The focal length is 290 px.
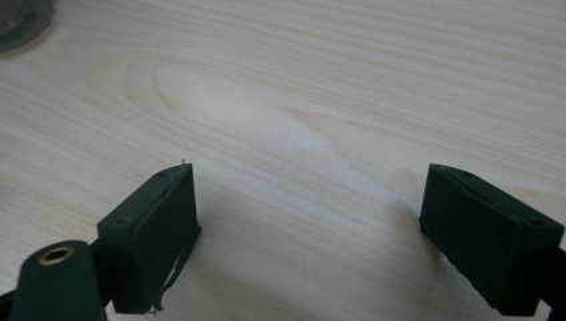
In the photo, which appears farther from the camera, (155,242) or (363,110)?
(363,110)

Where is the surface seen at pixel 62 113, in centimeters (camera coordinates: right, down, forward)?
(-9.8, -2.1, 12.8)

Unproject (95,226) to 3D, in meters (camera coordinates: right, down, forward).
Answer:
(-0.067, 0.024, 0.103)

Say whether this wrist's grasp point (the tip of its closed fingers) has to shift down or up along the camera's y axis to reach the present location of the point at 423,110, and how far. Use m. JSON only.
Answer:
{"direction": "up", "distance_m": 0.028}

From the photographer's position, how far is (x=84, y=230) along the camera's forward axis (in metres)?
0.102

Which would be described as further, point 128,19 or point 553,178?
point 128,19

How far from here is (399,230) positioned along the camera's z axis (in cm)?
10.1

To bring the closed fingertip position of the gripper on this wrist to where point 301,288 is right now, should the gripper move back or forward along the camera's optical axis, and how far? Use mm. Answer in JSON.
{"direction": "back", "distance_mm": 20}

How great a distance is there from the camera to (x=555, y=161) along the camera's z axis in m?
0.113

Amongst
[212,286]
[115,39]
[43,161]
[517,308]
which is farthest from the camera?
[115,39]

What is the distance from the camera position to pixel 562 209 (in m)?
0.104

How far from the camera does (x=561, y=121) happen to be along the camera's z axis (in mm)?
122

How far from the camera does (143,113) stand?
0.127 meters

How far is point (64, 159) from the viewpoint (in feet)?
0.381

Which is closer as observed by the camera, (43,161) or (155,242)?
(155,242)

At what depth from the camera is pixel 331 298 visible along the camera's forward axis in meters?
0.091

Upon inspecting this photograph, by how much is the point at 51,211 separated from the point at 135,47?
0.088 meters

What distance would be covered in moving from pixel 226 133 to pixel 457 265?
92mm

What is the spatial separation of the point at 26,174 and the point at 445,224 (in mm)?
150

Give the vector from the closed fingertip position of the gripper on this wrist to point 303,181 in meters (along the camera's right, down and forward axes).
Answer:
(-0.001, 0.001, -0.002)

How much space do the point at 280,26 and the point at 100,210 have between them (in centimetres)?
12.2

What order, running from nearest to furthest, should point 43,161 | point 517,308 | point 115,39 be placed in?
point 517,308 → point 43,161 → point 115,39

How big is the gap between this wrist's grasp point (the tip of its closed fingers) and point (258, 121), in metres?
0.032

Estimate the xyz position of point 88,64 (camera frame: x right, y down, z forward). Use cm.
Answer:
(-9.6, -4.7, 14.2)

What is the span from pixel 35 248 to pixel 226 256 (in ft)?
0.217

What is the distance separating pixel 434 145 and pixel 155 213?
0.347 feet

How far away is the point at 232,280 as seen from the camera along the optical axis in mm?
93
